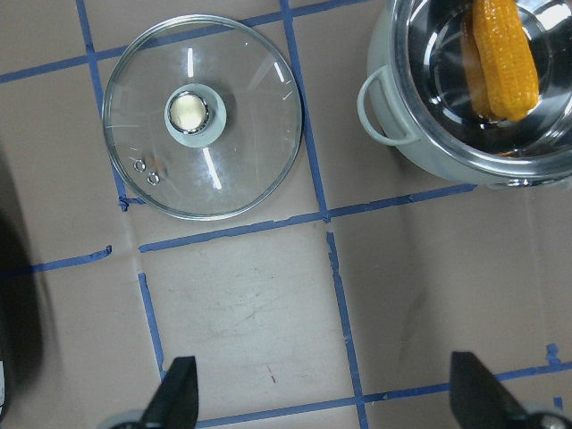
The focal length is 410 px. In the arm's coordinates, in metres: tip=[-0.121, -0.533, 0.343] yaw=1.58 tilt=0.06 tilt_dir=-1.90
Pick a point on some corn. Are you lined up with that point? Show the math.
Corn: pixel (509, 69)
Spot straight below the gripper: (314, 238)
Offset right in the picture: about 0.184 m
Offset up in the picture: about 0.174 m
Picture right, in the arm's axes = (cos(yaw), sin(yaw)) = (cos(1.58), sin(1.58)) = (-0.009, 1.000)
Picture up, in the arm's axes = (-sin(yaw), cos(yaw)) = (-1.000, -0.009)
Move = offset right * picture right + offset up * picture up = 0.184 * (-0.009, 1.000) + 0.174 * (-1.000, -0.009) = (-0.176, 0.182) m
Goal = tip + move = (-0.121, -0.533) + (-0.176, 0.182) = (-0.297, -0.351) m
Length of the move = sqrt((-0.176)^2 + 0.182^2) = 0.253 m
Lined up (within 0.02 m)? 0.253 >= 0.02, so no
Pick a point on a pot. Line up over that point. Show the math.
Pot: pixel (433, 84)
Spot straight below the gripper: (314, 238)
Offset right in the picture: about 0.126 m
Offset up in the picture: about 0.171 m
Picture right, in the arm's axes = (cos(yaw), sin(yaw)) = (cos(1.58), sin(1.58)) = (-0.009, 1.000)
Picture up, in the arm's axes = (-sin(yaw), cos(yaw)) = (-1.000, -0.009)
Move = offset right * picture right + offset up * picture up = 0.126 * (-0.009, 1.000) + 0.171 * (-1.000, -0.009) = (-0.172, 0.124) m
Goal = tip + move = (-0.121, -0.533) + (-0.172, 0.124) = (-0.293, -0.409) m
Length of the move = sqrt((-0.172)^2 + 0.124^2) = 0.212 m
Lined up before moving (within 0.02 m)? 0.212 >= 0.02, so no
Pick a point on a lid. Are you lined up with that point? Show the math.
Lid: pixel (203, 109)
Spot straight below the gripper: (314, 238)
Offset right in the picture: about -0.118 m
Offset up in the picture: about 0.146 m
Picture right, in the arm's axes = (cos(yaw), sin(yaw)) = (cos(1.58), sin(1.58)) = (-0.009, 1.000)
Picture up, in the arm's axes = (-sin(yaw), cos(yaw)) = (-1.000, -0.009)
Move = offset right * picture right + offset up * picture up = -0.118 * (-0.009, 1.000) + 0.146 * (-1.000, -0.009) = (-0.145, -0.119) m
Goal = tip + move = (-0.121, -0.533) + (-0.145, -0.119) = (-0.266, -0.652) m
Length of the move = sqrt((-0.145)^2 + (-0.119)^2) = 0.188 m
Lined up (within 0.02 m)? 0.188 >= 0.02, so no
